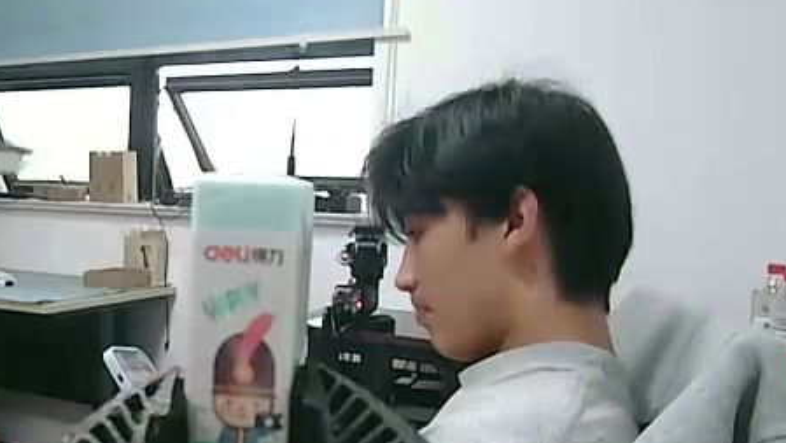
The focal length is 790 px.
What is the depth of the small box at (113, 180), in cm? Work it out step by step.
Actual span ≈ 17.2 cm
Endpoints: (113, 151), (113, 202)
Span in pixels = 202 − 151 = 51 px
Depth = focal length × actual span / span in pixels = 790 × 17.2 / 51 = 266.4 cm
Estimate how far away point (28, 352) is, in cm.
267.9
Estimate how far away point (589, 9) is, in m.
1.879
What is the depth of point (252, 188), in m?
0.126
